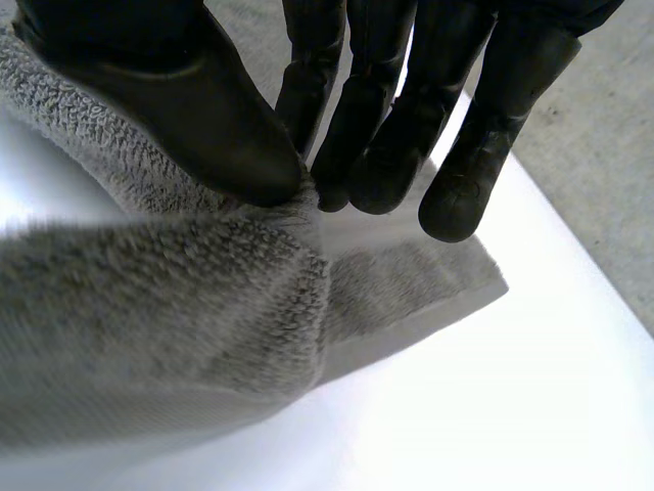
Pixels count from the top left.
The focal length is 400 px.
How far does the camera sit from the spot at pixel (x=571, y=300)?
448 mm
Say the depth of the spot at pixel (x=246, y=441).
171 mm
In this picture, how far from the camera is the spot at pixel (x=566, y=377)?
349 mm
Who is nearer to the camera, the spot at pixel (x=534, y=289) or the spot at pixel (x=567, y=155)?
the spot at pixel (x=534, y=289)
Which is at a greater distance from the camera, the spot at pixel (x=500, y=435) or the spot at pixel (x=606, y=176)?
the spot at pixel (x=606, y=176)
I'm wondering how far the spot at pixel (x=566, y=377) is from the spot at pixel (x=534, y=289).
89 mm
